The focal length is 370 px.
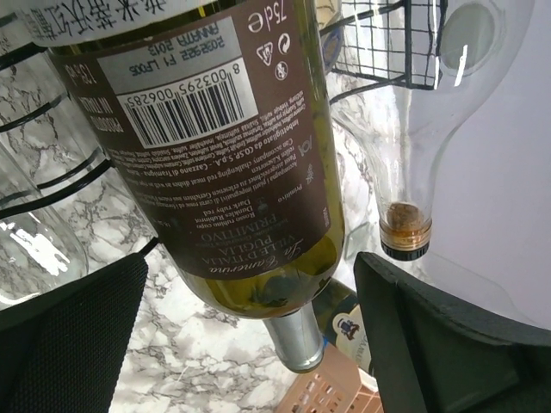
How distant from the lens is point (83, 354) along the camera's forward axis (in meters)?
0.10

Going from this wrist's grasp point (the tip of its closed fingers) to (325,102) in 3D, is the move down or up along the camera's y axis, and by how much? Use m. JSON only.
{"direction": "up", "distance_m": 0.051}

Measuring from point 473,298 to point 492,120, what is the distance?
0.680 ft

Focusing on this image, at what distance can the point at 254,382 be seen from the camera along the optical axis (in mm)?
502

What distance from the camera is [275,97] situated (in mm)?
89

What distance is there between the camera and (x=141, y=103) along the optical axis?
0.266ft

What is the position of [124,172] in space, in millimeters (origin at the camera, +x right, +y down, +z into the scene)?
(-42, -9, 102)

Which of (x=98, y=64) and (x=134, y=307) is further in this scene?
(x=134, y=307)

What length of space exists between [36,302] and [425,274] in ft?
1.48

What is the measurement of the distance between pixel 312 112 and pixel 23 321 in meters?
0.09

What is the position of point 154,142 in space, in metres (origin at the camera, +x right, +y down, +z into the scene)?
(-0.029, -0.015, 0.088)

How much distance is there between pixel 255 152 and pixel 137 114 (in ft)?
0.10

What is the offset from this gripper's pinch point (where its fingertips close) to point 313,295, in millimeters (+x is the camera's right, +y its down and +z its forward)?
(26, 15, 0)

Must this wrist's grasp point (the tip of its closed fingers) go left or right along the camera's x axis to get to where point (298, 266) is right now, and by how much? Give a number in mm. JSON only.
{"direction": "right", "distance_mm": 19}

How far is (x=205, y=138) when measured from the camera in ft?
0.29

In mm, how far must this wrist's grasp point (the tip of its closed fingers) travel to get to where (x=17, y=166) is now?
160

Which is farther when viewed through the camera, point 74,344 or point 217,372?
point 217,372

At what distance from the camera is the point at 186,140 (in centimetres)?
8.8

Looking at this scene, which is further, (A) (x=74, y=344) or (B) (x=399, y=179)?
(B) (x=399, y=179)

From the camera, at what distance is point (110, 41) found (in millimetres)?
72

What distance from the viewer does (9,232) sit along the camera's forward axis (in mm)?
223

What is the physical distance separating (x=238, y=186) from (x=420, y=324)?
2.21 inches

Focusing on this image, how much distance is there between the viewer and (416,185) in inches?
8.16

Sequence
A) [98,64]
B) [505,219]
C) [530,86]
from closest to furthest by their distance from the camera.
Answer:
[98,64], [530,86], [505,219]

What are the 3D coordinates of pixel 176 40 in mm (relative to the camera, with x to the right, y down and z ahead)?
(-20, -33, 73)

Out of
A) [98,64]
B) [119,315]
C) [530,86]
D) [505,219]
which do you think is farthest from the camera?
[505,219]

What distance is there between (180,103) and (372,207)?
1.575 feet
